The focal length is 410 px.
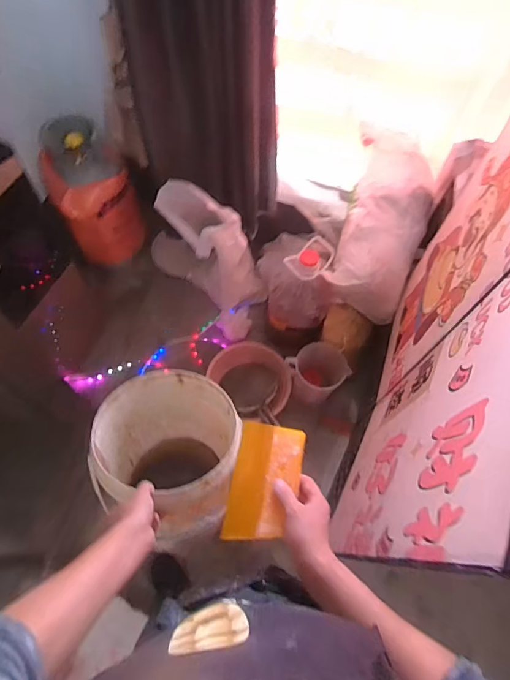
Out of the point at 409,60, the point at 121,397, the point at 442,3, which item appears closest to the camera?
the point at 121,397

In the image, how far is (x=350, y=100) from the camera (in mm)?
1501

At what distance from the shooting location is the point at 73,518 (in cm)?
132.8

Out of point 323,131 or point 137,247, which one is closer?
point 323,131

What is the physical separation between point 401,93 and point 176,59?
0.77 meters

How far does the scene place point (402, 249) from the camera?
1504mm

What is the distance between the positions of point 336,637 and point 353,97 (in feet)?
5.36

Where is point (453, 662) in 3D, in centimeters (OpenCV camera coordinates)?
(21.9, 35.5, 44.9)

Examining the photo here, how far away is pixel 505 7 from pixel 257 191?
901 millimetres

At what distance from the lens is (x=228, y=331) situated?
184.1 cm

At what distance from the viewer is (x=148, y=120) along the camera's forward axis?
1336 millimetres

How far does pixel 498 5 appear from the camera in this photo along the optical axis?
113.0 centimetres

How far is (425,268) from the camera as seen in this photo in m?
1.34

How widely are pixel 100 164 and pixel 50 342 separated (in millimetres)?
748

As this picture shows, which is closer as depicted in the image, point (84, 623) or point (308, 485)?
point (84, 623)

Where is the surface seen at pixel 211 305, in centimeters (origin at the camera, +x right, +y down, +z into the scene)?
(-22.0, -17.4, 205.2)

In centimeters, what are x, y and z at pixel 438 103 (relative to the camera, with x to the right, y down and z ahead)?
(61.6, -79.3, 137.0)

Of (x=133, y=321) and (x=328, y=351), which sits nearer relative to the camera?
(x=328, y=351)

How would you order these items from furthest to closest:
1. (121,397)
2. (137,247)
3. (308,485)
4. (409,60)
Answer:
(137,247) > (409,60) > (121,397) > (308,485)

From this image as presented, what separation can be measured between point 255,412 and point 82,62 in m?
1.48

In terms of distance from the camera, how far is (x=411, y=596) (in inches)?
56.35

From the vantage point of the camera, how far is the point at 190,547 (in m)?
1.60

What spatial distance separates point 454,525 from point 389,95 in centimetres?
145.6
